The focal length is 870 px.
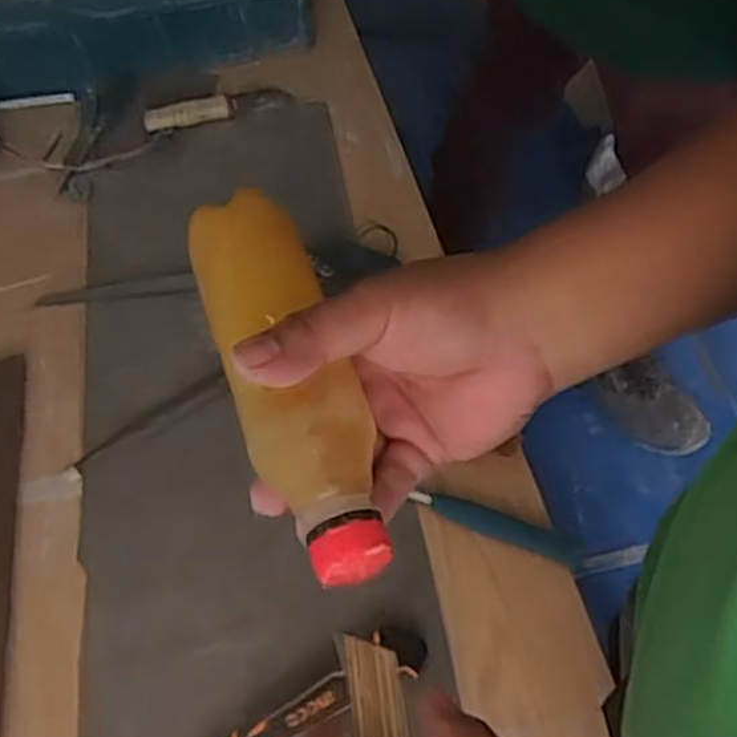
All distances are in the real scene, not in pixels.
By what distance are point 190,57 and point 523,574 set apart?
754 mm

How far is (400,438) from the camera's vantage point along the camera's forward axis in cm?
38.0

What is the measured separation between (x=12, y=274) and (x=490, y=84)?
0.687 metres

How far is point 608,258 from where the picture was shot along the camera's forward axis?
346mm

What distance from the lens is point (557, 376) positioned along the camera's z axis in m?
0.361

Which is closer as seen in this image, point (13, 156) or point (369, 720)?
point (369, 720)

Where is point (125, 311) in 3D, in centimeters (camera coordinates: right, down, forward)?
(-24.8, -5.9, 89.0)

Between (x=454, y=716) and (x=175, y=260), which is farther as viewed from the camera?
(x=175, y=260)

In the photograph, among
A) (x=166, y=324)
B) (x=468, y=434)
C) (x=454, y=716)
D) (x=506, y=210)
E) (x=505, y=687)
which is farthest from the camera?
(x=506, y=210)

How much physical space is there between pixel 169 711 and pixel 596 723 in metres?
0.323

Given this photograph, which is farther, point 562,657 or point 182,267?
point 182,267

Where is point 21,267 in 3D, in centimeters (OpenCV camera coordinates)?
(-37.4, -10.9, 94.0)

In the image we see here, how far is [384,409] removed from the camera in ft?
1.270

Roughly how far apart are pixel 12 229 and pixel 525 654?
0.704 m

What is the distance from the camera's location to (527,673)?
674mm

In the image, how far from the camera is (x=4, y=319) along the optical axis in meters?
0.901

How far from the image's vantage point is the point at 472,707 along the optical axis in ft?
2.174

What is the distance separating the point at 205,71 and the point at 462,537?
28.12 inches

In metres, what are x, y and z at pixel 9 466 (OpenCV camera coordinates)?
(-0.334, 0.091, 0.812)

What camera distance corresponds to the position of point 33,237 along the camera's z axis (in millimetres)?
963

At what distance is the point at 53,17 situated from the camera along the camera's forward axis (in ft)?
3.385

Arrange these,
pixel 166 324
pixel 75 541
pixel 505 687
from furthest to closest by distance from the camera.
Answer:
pixel 166 324
pixel 75 541
pixel 505 687

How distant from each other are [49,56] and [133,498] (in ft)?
1.935
